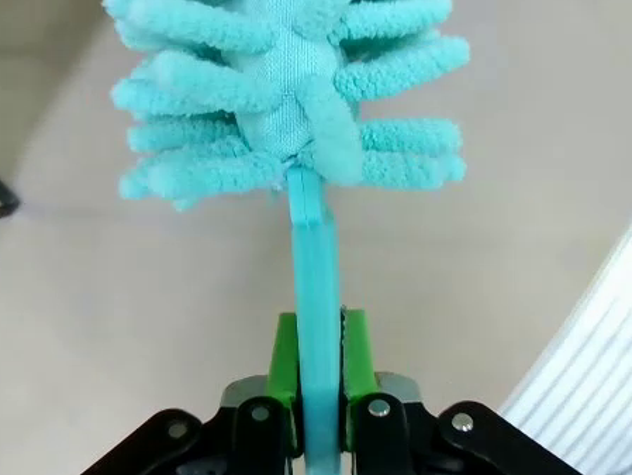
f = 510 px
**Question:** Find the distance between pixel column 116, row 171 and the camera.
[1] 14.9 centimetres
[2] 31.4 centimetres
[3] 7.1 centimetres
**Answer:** 2

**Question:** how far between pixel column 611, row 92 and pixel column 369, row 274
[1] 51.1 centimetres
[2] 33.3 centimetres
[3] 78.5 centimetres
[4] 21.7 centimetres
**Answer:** 4

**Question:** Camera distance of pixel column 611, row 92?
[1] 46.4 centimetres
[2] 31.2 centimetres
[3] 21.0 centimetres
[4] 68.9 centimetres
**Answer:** 2

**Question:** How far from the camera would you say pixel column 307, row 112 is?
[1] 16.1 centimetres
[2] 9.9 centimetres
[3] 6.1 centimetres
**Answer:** 2

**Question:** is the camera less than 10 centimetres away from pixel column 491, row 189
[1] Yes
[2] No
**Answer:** 2

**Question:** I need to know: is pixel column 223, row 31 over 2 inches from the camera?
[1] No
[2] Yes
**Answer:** 2

